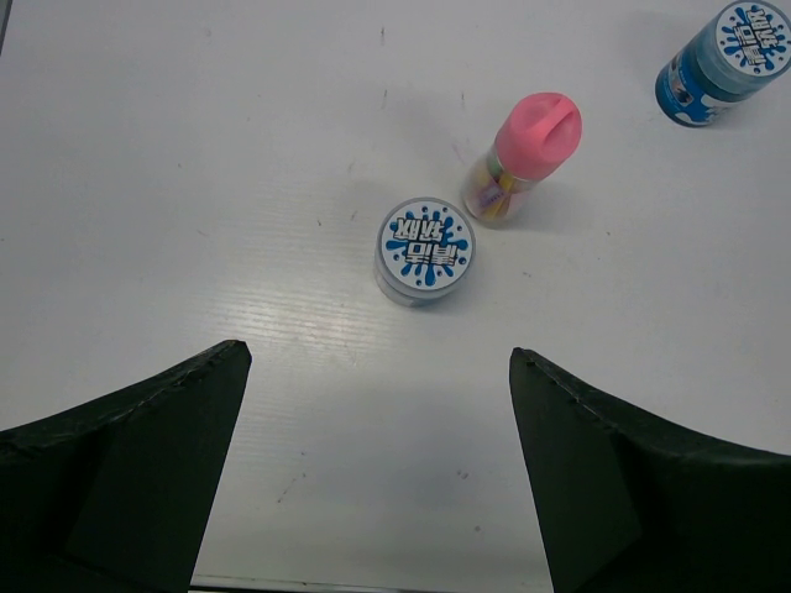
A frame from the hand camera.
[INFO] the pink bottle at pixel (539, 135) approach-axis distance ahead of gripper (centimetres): 15
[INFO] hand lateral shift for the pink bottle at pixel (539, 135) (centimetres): 8 to the right
